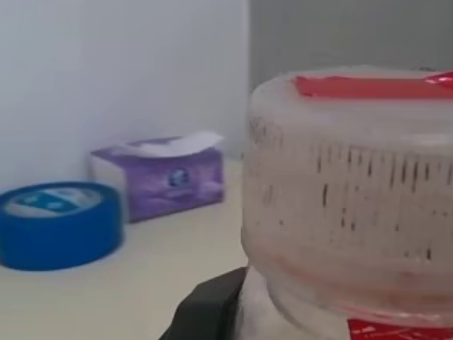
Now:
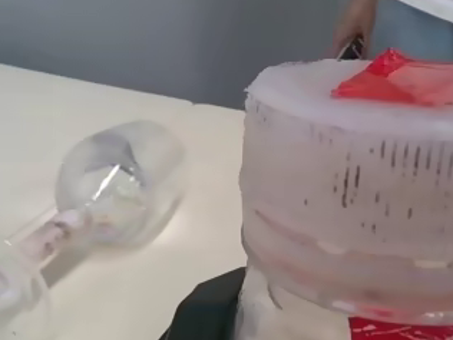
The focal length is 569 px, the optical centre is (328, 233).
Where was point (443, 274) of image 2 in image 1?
moved
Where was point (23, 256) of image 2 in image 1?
out of view
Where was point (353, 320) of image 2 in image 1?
moved
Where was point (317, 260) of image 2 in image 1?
moved
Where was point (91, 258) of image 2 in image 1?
out of view
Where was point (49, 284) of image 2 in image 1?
out of view
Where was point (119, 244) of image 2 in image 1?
out of view
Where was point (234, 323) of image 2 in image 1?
on the gripper
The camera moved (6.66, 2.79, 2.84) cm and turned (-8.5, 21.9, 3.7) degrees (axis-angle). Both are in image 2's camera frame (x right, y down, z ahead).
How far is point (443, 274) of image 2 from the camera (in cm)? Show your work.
Match in image 1: it moved, so can't triangulate
Estimated depth ≈ 6.0 cm
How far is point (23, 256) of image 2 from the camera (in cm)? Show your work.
Match in image 1: out of view, so can't triangulate
Estimated depth ≈ 33.4 cm
